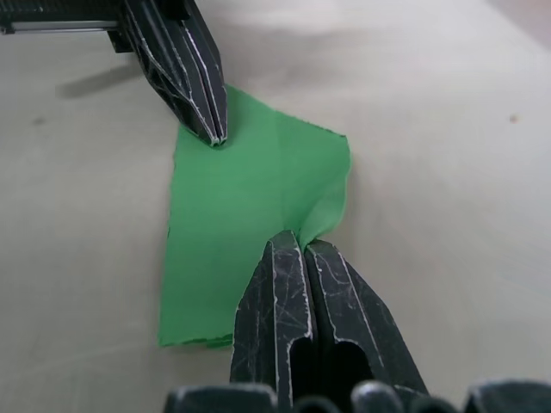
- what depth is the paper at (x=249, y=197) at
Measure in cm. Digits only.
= 12.2
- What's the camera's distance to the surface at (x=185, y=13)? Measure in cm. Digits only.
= 13.9
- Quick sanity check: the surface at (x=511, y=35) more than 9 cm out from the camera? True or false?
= True
